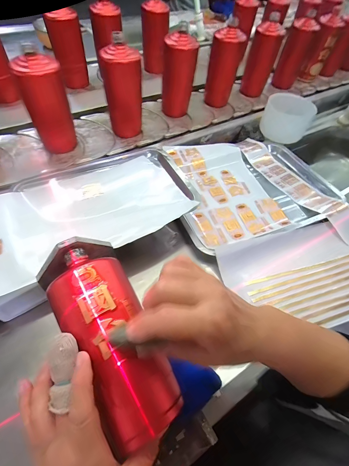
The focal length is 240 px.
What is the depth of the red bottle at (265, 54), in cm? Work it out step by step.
Edge pixels: (277, 11), (247, 96)
True size ≈ 26.5 cm
Size in pixels = sqrt((277 - 247)^2 + (96 - 11)^2) = 90 px
Distance from the camera = focal length * true size / size in pixels = 240 * 26.5 / 90 = 70.7 cm
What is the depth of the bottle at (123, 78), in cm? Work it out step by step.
Edge pixels: (117, 31), (127, 138)
True size ≈ 24.0 cm
Size in pixels = sqrt((127 - 117)^2 + (138 - 31)^2) = 107 px
Distance from the camera = focal length * true size / size in pixels = 240 * 24.0 / 107 = 53.8 cm
